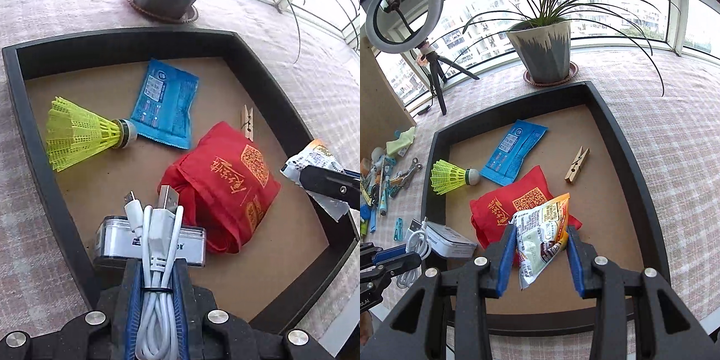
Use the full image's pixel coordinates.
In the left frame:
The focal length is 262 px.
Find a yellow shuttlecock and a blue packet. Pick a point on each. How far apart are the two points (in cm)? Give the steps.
Yellow shuttlecock: at (81, 135), depth ≈ 18.3 cm
Blue packet: at (165, 100), depth ≈ 26.1 cm
Gap in the image plane ≈ 8.4 cm
Depth gap = 26.1 − 18.3 = 7.8 cm
Distance = √(gap in the image plane² + depth gap²) = √(8.4² + 7.8²) = 11.5 cm
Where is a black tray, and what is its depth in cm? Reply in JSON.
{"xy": [43, 174], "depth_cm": 15.3}
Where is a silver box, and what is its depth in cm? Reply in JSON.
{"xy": [115, 243], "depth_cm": 14.0}
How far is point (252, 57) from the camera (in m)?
0.309
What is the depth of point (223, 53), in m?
0.333
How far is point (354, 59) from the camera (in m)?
0.762
